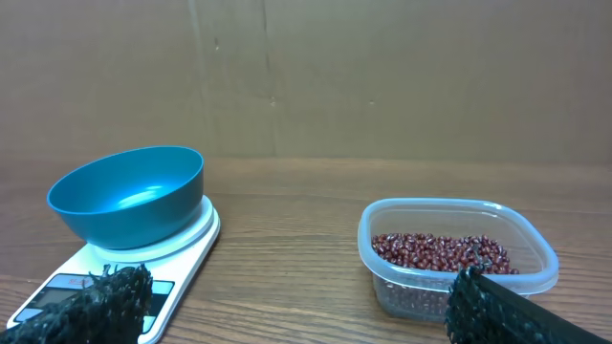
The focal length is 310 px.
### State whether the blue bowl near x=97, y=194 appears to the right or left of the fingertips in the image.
left

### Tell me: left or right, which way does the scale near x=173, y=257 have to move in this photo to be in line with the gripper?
right

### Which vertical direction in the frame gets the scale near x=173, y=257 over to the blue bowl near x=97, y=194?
up

